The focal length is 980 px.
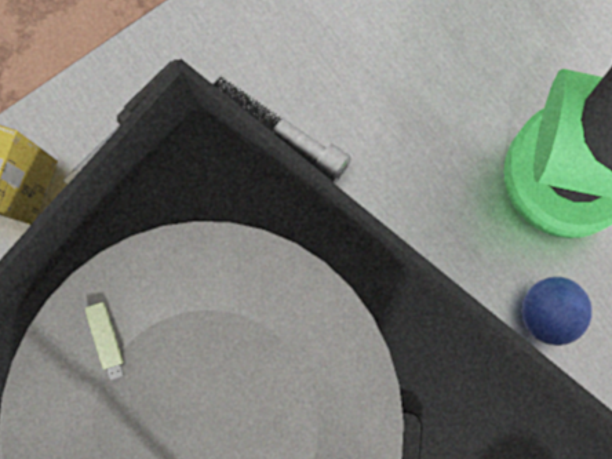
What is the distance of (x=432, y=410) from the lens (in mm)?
606

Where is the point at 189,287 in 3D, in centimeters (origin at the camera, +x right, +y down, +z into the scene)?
(-6.7, 3.3, 57.2)

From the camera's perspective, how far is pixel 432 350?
2.005 ft

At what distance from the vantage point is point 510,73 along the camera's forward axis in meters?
0.637

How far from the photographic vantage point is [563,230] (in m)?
0.594

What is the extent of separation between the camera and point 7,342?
0.620 meters

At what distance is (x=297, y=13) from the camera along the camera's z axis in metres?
0.648

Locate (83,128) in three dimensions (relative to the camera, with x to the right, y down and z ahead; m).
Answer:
(-0.142, -0.065, 0.641)

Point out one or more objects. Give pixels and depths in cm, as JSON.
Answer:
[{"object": "ball", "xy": [557, 310], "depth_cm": 57.3}, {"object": "plug", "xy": [105, 339], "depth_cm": 56.9}, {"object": "plate", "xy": [204, 407], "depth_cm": 56.3}, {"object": "bolt", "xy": [290, 133], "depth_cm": 61.6}]

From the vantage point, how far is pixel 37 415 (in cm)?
57.4

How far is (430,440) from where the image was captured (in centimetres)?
60.3
